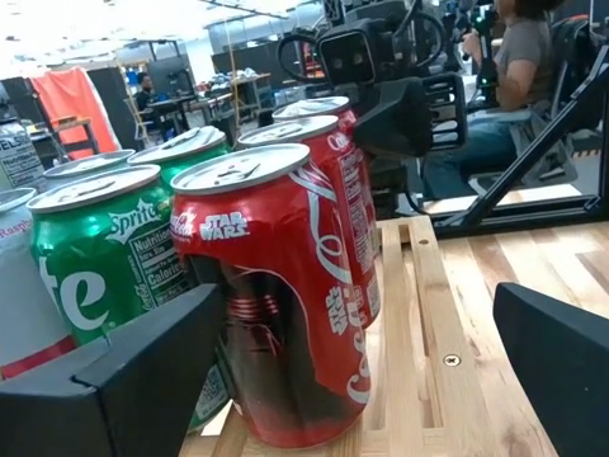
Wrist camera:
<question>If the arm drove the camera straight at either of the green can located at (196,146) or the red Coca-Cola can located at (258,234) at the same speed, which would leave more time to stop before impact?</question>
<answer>The green can</answer>
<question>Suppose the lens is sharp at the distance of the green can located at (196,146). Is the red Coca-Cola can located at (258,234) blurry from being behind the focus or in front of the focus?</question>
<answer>In front of the focus</answer>
